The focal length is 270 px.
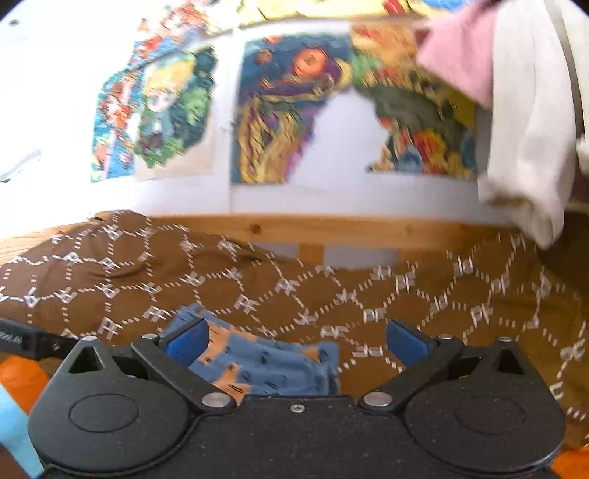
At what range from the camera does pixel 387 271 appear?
0.458 m

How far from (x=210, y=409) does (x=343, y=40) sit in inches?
26.36

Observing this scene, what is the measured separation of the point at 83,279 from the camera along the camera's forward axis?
1.090ft

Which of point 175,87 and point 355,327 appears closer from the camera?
point 355,327

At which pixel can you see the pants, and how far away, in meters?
(269,365), 0.257 meters

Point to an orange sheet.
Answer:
[18, 376]

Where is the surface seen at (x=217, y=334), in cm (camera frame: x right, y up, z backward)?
(-9.8, -9.6, -30.7)

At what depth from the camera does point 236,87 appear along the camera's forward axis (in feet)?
1.777

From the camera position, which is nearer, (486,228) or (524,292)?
(524,292)

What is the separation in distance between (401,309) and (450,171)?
0.319m

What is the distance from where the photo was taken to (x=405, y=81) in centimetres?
46.2

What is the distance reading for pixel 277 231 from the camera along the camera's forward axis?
523 millimetres

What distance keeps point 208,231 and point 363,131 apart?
1.248 feet

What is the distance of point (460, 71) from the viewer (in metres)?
0.294

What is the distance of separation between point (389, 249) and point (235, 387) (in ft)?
1.174

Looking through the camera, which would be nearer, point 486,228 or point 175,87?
point 486,228

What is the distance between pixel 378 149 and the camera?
51.3 centimetres

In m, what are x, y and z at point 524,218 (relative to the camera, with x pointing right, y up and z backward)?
(0.301, 0.048, -0.274)

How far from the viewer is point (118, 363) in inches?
2.78
